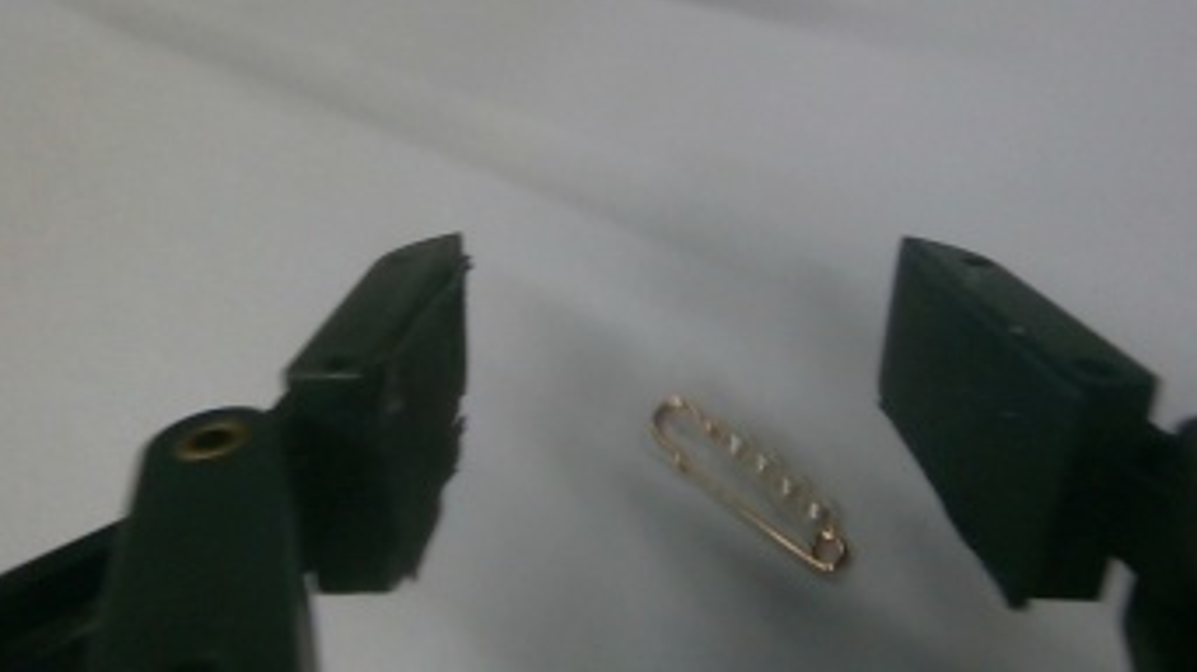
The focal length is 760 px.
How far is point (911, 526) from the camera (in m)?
0.119
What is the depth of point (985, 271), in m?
0.087
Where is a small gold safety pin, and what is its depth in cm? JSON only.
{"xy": [750, 481], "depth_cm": 12.8}
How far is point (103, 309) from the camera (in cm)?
17.4
